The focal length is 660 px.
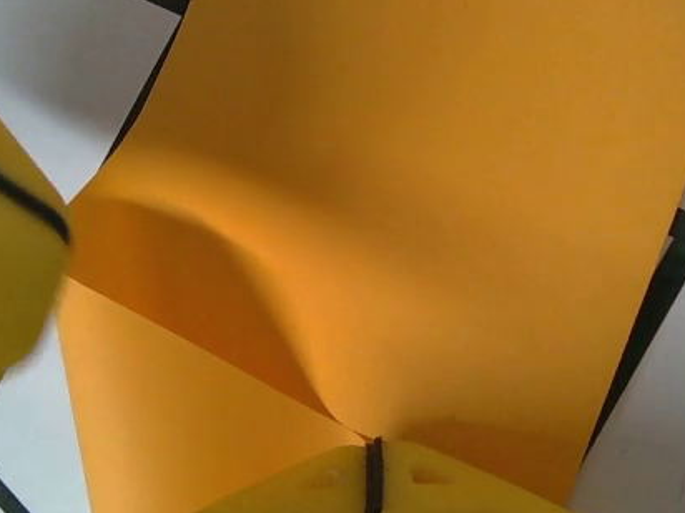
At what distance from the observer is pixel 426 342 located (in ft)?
0.318

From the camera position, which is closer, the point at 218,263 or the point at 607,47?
the point at 607,47

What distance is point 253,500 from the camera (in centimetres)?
7.5

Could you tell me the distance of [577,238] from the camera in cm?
9.0

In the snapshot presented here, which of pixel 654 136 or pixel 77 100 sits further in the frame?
pixel 77 100

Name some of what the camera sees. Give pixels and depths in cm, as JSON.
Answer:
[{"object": "sheet", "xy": [496, 85], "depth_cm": 9.8}]

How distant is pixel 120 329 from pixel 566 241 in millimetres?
79

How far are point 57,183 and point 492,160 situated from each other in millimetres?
91

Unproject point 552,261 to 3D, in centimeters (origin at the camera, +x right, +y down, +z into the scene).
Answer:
(2.9, 0.1, 9.1)

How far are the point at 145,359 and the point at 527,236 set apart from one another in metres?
0.069

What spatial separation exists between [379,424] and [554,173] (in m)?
0.045

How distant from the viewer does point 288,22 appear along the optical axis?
11.7 cm

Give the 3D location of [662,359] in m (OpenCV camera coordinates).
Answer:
(0.042, 0.013, 0.084)

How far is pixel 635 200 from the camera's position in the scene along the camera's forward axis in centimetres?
8.8

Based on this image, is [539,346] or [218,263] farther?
[218,263]

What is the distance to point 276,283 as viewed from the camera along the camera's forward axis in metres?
0.109

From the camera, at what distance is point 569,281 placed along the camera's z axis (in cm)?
8.9

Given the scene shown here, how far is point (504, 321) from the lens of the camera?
0.092 metres
